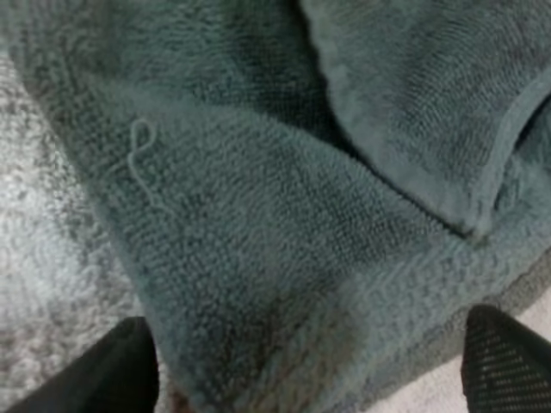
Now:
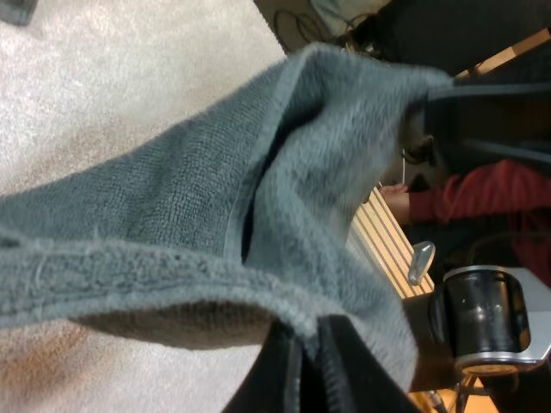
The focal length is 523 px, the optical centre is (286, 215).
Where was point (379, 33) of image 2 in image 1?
out of view
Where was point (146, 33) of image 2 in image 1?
out of view
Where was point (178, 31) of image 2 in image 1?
out of view
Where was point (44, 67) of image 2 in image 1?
out of view
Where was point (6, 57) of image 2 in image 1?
out of view
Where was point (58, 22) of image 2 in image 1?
out of view
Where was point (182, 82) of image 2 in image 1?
out of view
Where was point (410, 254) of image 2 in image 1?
out of view
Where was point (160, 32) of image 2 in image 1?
out of view
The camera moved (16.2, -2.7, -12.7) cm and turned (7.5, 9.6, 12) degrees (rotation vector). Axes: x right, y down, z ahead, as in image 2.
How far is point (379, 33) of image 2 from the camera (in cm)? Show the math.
Match in image 1: out of view, so can't triangulate
Estimated depth ≈ 133.4 cm
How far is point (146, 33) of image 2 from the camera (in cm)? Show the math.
Match in image 1: out of view, so can't triangulate
Estimated depth ≈ 46.3 cm
